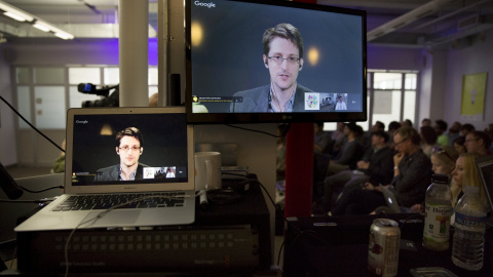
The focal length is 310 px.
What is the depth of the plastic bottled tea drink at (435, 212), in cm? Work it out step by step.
Opposite edges: (441, 174), (436, 251)
True span ≈ 26.3 cm
Span in pixels = √((441 − 436)² + (251 − 174)²) = 77 px
Distance = focal length × true span / span in pixels = 310 × 26.3 / 77 = 105.9 cm
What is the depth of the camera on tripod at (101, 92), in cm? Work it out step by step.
Opposite edges: (77, 90), (119, 90)
True span ≈ 19.7 cm
Span in pixels = 119 − 77 = 42 px
Distance = focal length × true span / span in pixels = 310 × 19.7 / 42 = 145.4 cm
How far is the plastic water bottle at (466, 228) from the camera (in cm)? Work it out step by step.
Opposite edges: (471, 186), (466, 269)
True span ≈ 27.4 cm
Span in pixels = √((471 − 466)² + (269 − 186)²) = 83 px
Distance = focal length × true span / span in pixels = 310 × 27.4 / 83 = 102.3 cm
